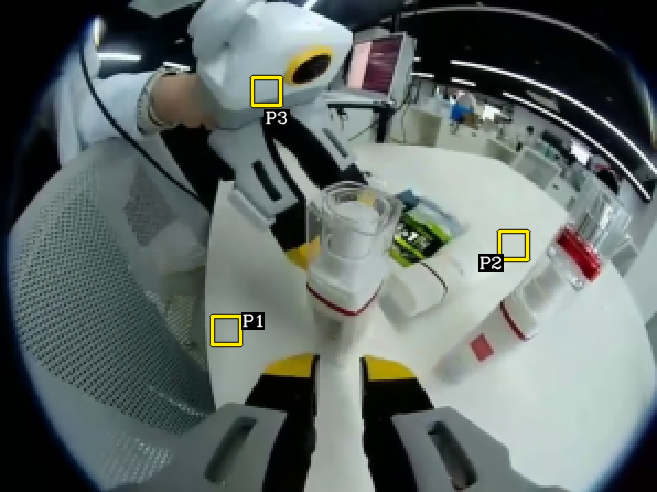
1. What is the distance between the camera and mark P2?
27.5 centimeters
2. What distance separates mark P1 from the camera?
15.6 centimeters
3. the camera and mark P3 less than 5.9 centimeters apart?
nope
